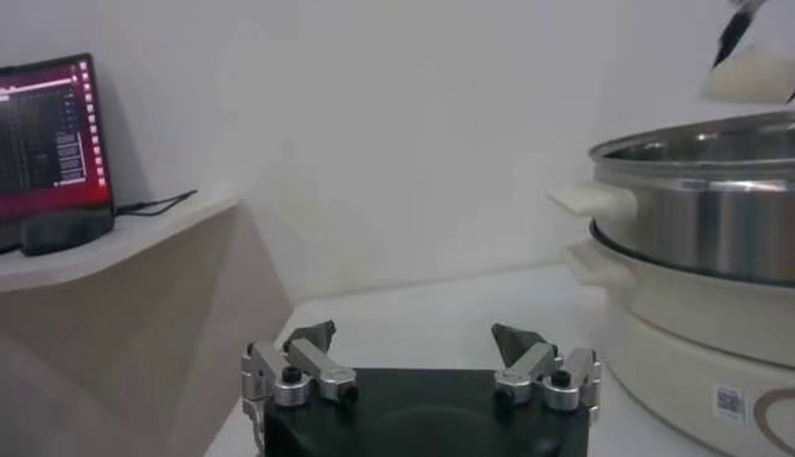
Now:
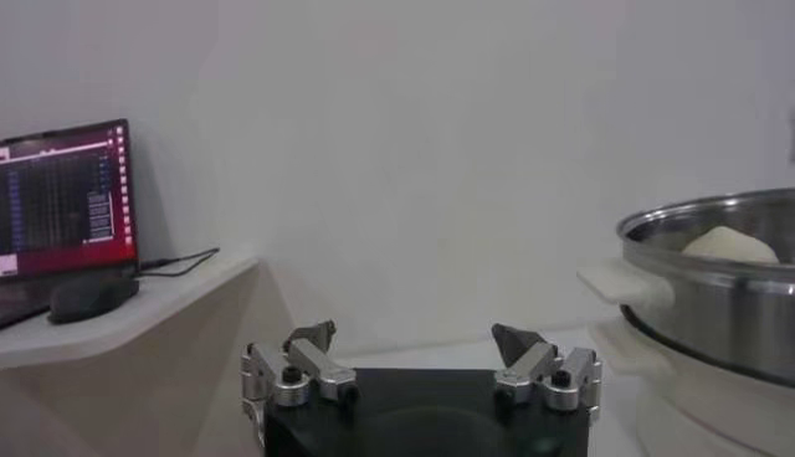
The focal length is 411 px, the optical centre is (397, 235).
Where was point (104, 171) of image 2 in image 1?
[71, 111]
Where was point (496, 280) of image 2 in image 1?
[475, 218]
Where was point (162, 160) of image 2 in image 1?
[132, 99]
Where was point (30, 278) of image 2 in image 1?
[3, 221]
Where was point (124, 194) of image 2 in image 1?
[94, 134]
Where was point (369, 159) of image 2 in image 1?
[347, 96]
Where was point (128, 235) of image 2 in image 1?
[101, 176]
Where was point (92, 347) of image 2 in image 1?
[67, 273]
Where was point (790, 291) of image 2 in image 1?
[747, 188]
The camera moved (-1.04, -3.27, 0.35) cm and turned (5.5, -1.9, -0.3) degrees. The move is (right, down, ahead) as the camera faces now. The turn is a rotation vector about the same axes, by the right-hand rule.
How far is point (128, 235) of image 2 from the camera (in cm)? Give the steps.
Same point in image 1: (101, 176)
Lens distortion: small
With the camera's turn undone = (101, 176) rotated by (-5.5, 1.9, 0.3) degrees = (124, 215)
Disparity in y = 215 - 235 = -20 px
Pixels from centre = 215 - 235 = -20 px
Depth = (focal length * move down - pixels from centre * move ahead) / disparity = (411 * (-3.27) - (-20) * 0.35) / (-20) = (-1343.97 - (-7)) / (-20) = -1336.97 / (-20) = 66.8 cm
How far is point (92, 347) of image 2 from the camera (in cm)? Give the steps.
Same point in image 1: (67, 273)
Lens distortion: small
With the camera's turn undone = (67, 273) rotated by (-5.5, 1.9, 0.3) degrees = (84, 310)
Disparity in y = 310 - 347 = -37 px
Pixels from centre = 310 - 235 = 75 px
Depth = (focal length * move down - pixels from centre * move ahead) / disparity = (411 * (-3.27) - 75 * 0.35) / (-37) = (-1343.97 - 26.25) / (-37) = -1370.22 / (-37) = 37.0 cm
